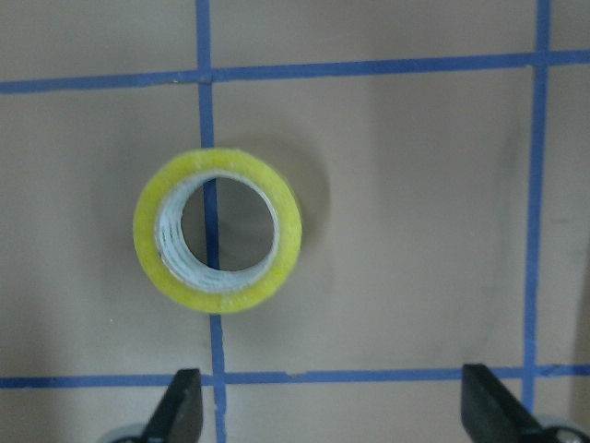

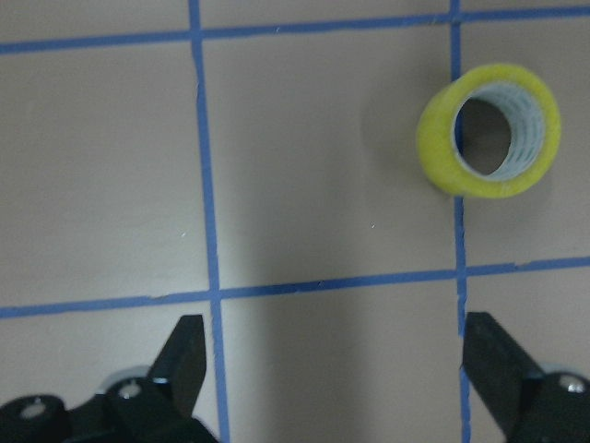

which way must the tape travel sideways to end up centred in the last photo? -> left
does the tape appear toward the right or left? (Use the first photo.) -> left
